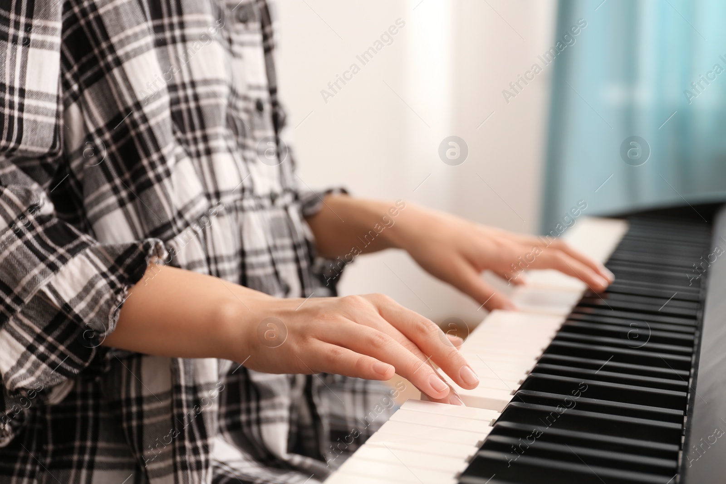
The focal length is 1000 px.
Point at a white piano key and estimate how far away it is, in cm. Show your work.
Pixel: (434, 433)
Edges: (381, 426), (483, 439)
Size in the image = √((483 - 381)² + (439 - 426)²) = 103 px
Actual size ≈ 4.9 cm
Distance = focal length × actual size / size in the image = 1000 × 4.9 / 103 = 47.6 cm
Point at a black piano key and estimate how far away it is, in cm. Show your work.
Pixel: (578, 454)
Edges: (486, 441), (675, 467)
Size in the image = √((675 - 486)² + (467 - 441)²) = 191 px
Actual size ≈ 8.8 cm
Distance = focal length × actual size / size in the image = 1000 × 8.8 / 191 = 46.1 cm
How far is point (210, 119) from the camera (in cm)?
64.5
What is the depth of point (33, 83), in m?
0.544
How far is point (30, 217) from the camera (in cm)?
53.2
